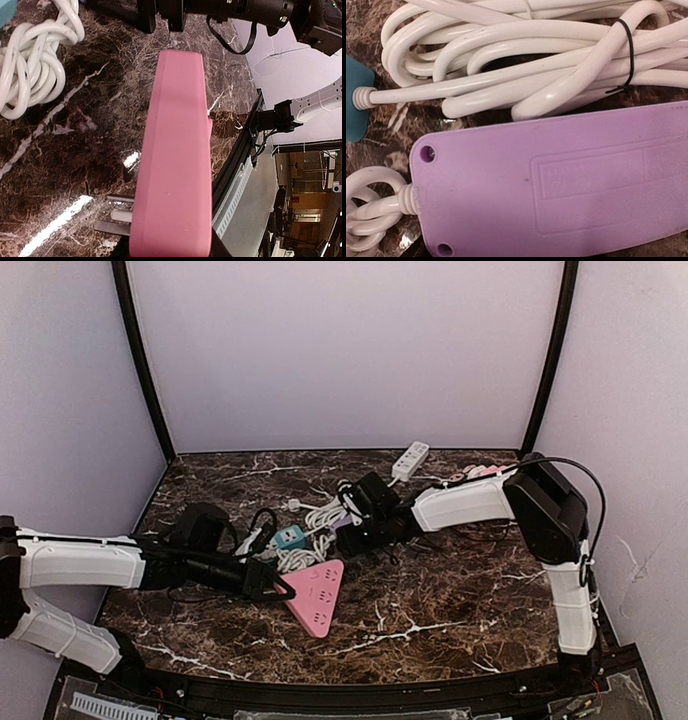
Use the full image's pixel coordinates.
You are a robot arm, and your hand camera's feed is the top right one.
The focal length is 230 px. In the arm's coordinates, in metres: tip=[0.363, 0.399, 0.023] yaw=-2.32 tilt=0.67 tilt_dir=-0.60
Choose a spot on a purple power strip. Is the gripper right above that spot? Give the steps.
Purple power strip: at (563, 180)
Going straight down, the gripper lands at: (504, 244)
Gap right in the image ~ 0.022 m
Gap up in the image ~ 0.029 m
Image right, in the arm's axes = (cos(yaw), sin(yaw)) = (cos(-2.32), sin(-2.32)) = (-0.681, -0.732)
Image up, in the arm's axes = (-sin(yaw), cos(yaw)) = (0.732, -0.681)
Move = gap right * image right + gap up * image up = 0.022 * (-0.681, -0.732) + 0.029 * (0.732, -0.681) = (0.006, -0.036) m
New position = tip + move = (0.363, 0.399) + (0.006, -0.036) = (0.369, 0.363) m
Distance to move = sqrt(0.006**2 + (-0.036)**2) = 0.036 m
Lined up (within 0.02 m)? 0.036 >= 0.02, so no
